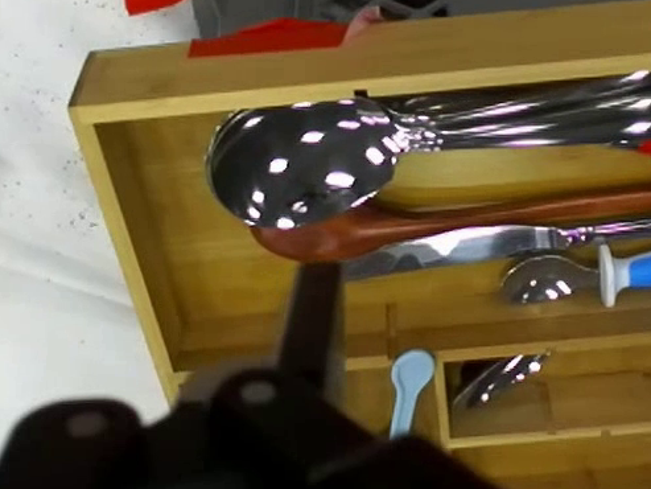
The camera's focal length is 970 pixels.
The knife at pixel column 511, row 241 — depth? roughly 423 mm
How far into the scene is the spot at column 571, row 456, counting from the camera? roughly 543 mm
Say which is more distant from the camera: the small light blue spoon at pixel column 412, row 381 or the large shiny metal spoon at pixel column 307, row 164. the small light blue spoon
How far is the spot at column 316, row 259 from me, looking through this camera? roughly 427 mm
Which is the more faraway one, the spot at column 227, row 163 or the spot at column 16, row 221? the spot at column 16, row 221
